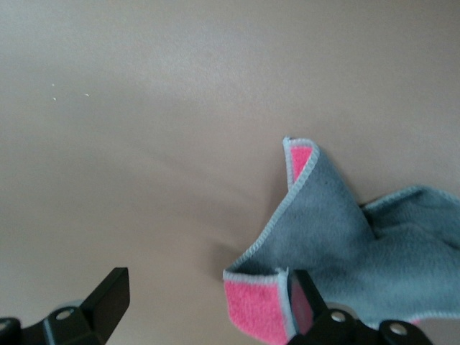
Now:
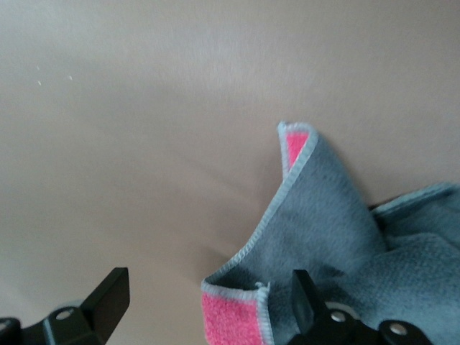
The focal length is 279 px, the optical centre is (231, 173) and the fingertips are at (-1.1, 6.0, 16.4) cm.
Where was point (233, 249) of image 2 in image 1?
[243, 246]
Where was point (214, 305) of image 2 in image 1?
[239, 290]
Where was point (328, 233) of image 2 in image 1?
[329, 228]
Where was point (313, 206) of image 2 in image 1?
[316, 207]
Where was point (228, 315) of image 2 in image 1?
[252, 296]
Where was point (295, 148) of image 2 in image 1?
[298, 159]
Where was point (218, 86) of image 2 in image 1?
[229, 105]
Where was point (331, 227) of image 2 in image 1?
[331, 223]
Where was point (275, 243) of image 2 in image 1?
[283, 238]
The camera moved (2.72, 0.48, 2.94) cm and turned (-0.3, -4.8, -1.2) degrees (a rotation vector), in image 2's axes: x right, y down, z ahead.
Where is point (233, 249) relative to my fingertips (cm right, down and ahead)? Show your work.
Same point in image 1: (243, 246)
Lens distortion: small
With the camera's turn undone = (243, 246) rotated by (0.3, 4.8, 1.2) degrees = (265, 245)
Disparity in x = 265 - 233 = 32 px
Pixels from centre = 265 - 231 = 34 px
Depth = (focal length × move right - pixels from centre × move ahead) / disparity = (279 × 2.72 - 34 × 2.94) / 32 = (758.88 - 99.96) / 32 = 658.92 / 32 = 20.6 cm
Right of the camera = (x - centre x) × depth / focal length = (233 - 231) × 20.6 / 279 = 0.1 cm
Down from the camera = (y - centre y) × depth / focal length = (249 - 173) × 20.6 / 279 = 5.6 cm
Offset = (right, down, depth) - fingertips = (0.1, 5.6, 20.6) - (-1.1, 6.0, 16.4) = (1.2, -0.4, 4.2) cm
Between the fingers? no
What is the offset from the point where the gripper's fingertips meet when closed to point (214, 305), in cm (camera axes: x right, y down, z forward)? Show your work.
Same point in image 1: (239, 290)
Lens distortion: small
With the camera's turn undone = (239, 290) rotated by (0.3, 4.8, 1.2) degrees = (260, 289)
Disparity in x = 260 - 214 = 46 px
Pixels from centre = 260 - 231 = 29 px
Depth = (focal length × move right - pixels from centre × move ahead) / disparity = (279 × 2.72 - 29 × 2.94) / 46 = (758.88 - 85.26) / 46 = 673.62 / 46 = 14.6 cm
Right of the camera = (x - centre x) × depth / focal length = (214 - 231) × 14.6 / 279 = -0.9 cm
Down from the camera = (y - centre y) × depth / focal length = (305 - 173) × 14.6 / 279 = 6.9 cm
Offset = (right, down, depth) - fingertips = (-0.9, 6.9, 14.6) - (-1.1, 6.0, 16.4) = (0.2, 0.9, -1.8) cm
Between the fingers? yes
